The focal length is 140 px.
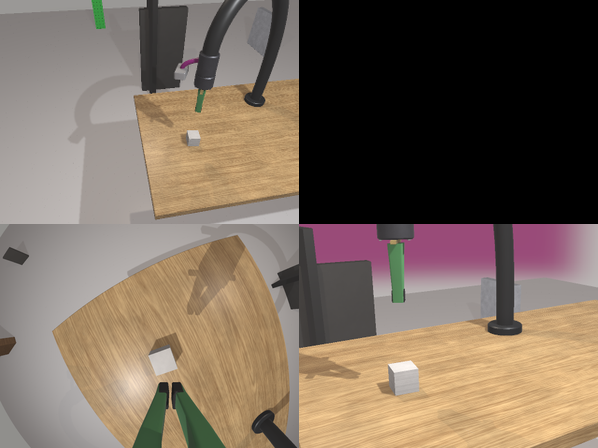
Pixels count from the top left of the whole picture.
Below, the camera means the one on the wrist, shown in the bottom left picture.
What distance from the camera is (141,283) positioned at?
0.28 metres

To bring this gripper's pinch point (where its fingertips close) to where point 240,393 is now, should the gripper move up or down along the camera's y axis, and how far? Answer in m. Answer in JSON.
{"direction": "down", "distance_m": 0.096}

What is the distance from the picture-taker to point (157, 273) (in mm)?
274

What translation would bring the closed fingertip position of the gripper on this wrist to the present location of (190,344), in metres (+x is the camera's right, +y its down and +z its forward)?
(0.066, -0.039, 0.148)

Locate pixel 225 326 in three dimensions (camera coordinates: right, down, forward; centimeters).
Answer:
(16.9, -2.0, 26.8)

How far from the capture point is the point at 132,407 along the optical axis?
1.016ft

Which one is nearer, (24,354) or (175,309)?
(175,309)

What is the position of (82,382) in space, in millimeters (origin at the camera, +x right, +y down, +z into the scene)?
(-183, 124, 320)

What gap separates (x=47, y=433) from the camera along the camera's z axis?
1.44 m

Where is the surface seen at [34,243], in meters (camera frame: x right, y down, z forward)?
(-1.751, -1.380, 1.160)

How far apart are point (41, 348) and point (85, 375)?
1.44 m

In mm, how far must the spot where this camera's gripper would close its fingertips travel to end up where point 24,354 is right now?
2113

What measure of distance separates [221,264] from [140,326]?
240 mm

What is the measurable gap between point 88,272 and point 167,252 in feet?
2.44

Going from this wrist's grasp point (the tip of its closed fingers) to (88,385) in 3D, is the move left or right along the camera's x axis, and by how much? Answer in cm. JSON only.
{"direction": "left", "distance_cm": 18.2}

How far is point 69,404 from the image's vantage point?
49.92 inches

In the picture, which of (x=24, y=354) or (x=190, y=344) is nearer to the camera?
(x=190, y=344)

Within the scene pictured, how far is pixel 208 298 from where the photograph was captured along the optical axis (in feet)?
0.88

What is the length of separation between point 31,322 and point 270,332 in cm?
205.1

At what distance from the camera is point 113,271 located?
1075 millimetres

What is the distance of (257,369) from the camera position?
265 mm

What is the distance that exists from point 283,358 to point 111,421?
0.53m

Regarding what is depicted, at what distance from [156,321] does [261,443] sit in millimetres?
630

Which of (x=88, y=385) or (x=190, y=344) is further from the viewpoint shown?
(x=88, y=385)

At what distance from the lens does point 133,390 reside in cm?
30.4
